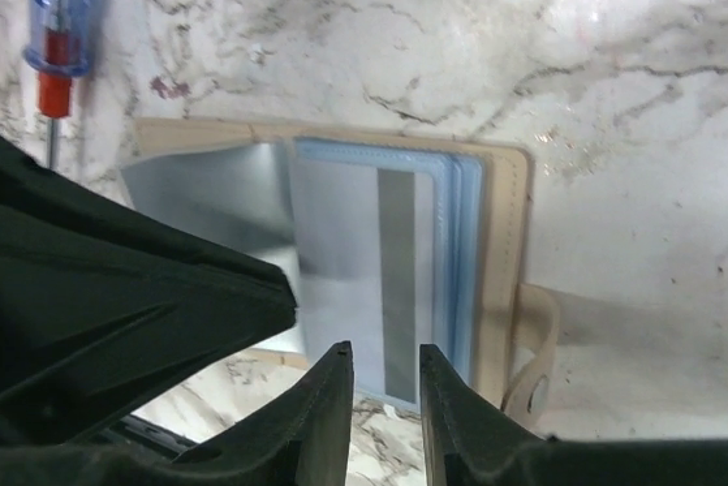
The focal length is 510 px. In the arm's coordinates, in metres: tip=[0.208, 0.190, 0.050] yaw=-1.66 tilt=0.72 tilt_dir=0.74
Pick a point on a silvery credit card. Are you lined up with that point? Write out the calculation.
Silvery credit card: pixel (364, 266)
Spot straight below the gripper: (433, 317)
Offset right in the picture ≈ -0.027 m
Offset up in the picture ≈ 0.014 m
Picture right, in the arm's axes = (cos(yaw), sin(yaw)) = (cos(-1.66), sin(-1.66)) = (-0.089, -0.996)
Picture up, in the arm's axes = (-sin(yaw), cos(yaw)) = (0.996, -0.089)
Move = offset right × picture right + offset up × picture up = -0.027 × (-0.089, -0.996) + 0.014 × (0.996, -0.089) = (0.016, 0.026) m
Target = tip + move = (0.208, 0.190) + (0.016, 0.026) = (0.224, 0.216) m
Length of the move = √(0.016² + 0.026²) = 0.031 m
Lined up (within 0.02 m)? 0.031 ≥ 0.02, so no
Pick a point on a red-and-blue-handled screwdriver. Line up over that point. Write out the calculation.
Red-and-blue-handled screwdriver: pixel (52, 44)
Spot straight below the gripper: (433, 317)
Offset right in the picture ≈ -0.178 m
Offset up in the picture ≈ 0.090 m
Picture right, in the arm's axes = (cos(yaw), sin(yaw)) = (cos(-1.66), sin(-1.66)) = (-0.089, -0.996)
Picture up, in the arm's axes = (-sin(yaw), cos(yaw)) = (0.996, -0.089)
Move = offset right × picture right + offset up × picture up = -0.178 × (-0.089, -0.996) + 0.090 × (0.996, -0.089) = (0.105, 0.169) m
Target = tip + move = (0.208, 0.190) + (0.105, 0.169) = (0.313, 0.359) m
Length of the move = √(0.105² + 0.169²) = 0.199 m
Lined up already (within 0.02 m)? 0.199 ≥ 0.02, so no
